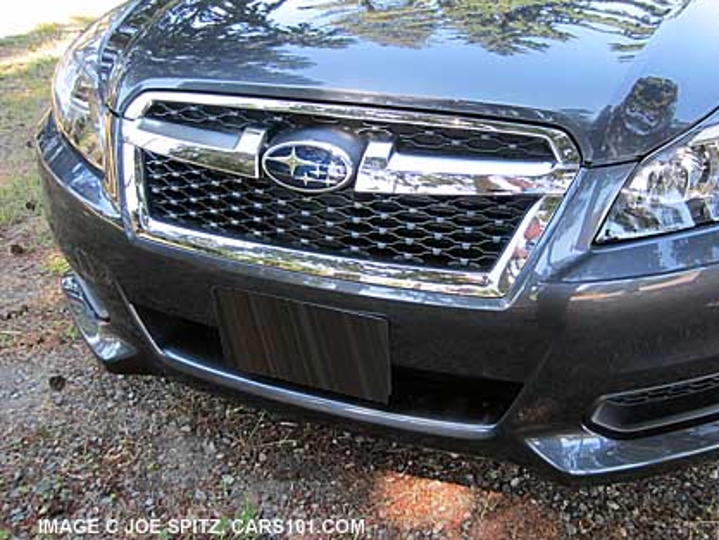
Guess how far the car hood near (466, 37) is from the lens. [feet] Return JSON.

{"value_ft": 7.5}

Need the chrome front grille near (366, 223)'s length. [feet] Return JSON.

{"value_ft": 2.7}

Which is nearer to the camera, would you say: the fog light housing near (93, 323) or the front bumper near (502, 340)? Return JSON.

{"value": "front bumper"}

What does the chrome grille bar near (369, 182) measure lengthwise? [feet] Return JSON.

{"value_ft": 2.7}

